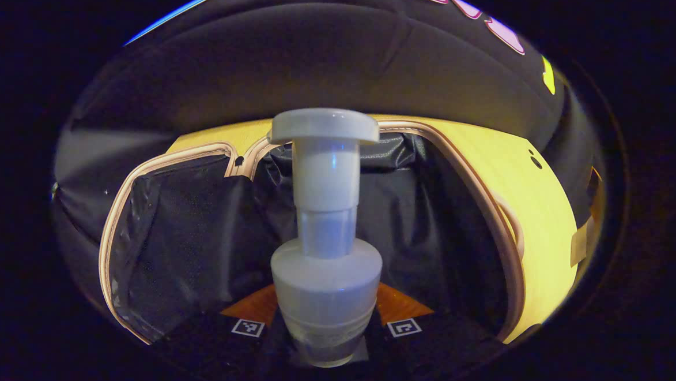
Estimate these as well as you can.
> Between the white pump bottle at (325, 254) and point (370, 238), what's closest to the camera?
white pump bottle at (325, 254)
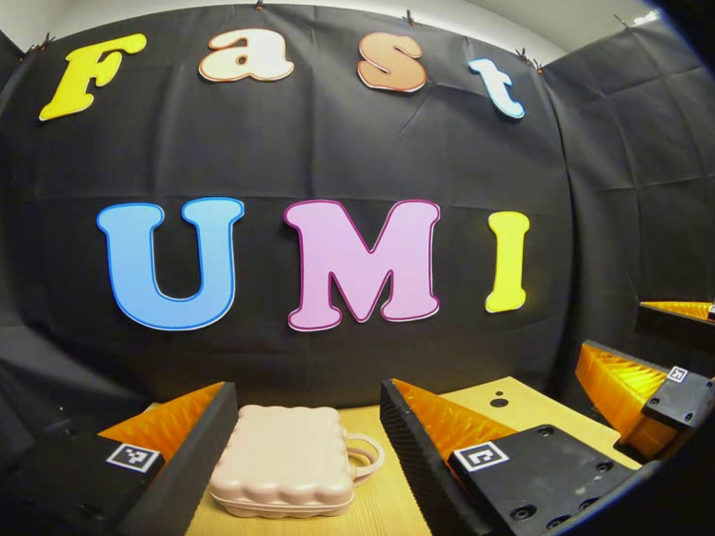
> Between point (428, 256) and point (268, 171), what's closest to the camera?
point (268, 171)
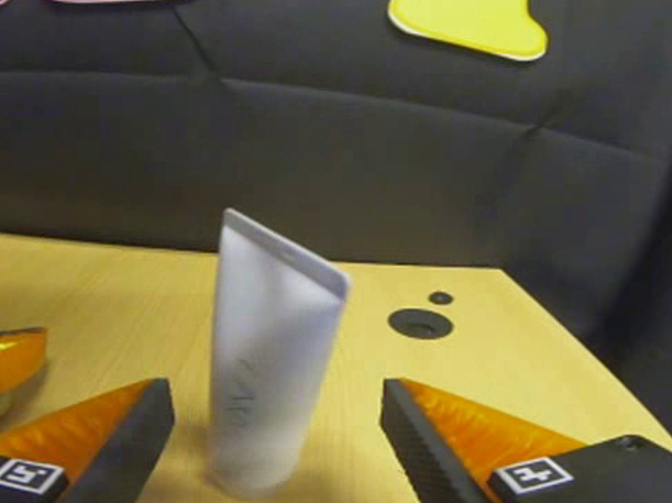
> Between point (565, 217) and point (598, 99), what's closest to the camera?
point (598, 99)
